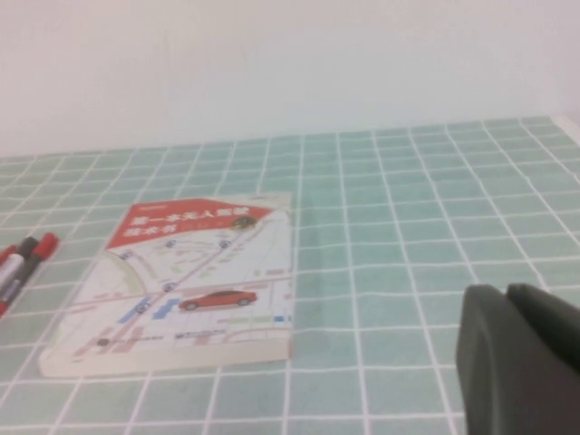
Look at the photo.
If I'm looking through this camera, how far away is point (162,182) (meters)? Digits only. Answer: 0.683
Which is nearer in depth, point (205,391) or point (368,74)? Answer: point (205,391)
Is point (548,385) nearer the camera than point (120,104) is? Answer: yes
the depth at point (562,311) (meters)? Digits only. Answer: 0.098
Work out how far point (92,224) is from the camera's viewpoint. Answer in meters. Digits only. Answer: 0.600
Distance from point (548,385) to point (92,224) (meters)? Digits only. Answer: 0.579
